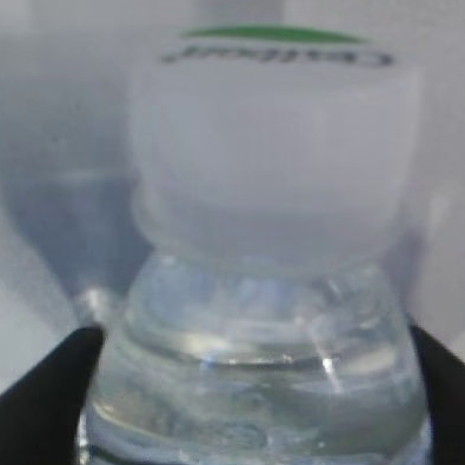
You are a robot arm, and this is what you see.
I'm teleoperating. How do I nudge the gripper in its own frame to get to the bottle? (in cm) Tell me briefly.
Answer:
Go 0.1 cm right, 3.6 cm up and 0.7 cm back.
